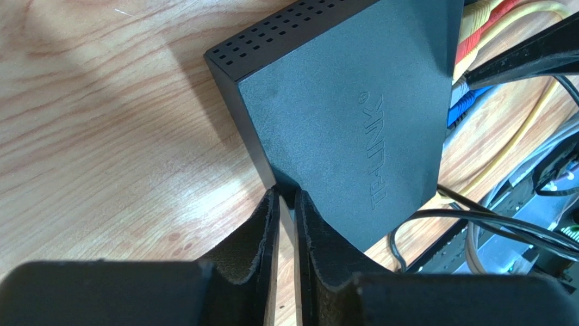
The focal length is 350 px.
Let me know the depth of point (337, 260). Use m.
0.078m.

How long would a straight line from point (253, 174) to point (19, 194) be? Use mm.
87mm.

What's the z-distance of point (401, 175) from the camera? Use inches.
7.6in.

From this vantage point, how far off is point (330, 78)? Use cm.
12.3cm.

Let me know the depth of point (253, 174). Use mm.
164mm.

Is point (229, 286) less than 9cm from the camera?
Yes.

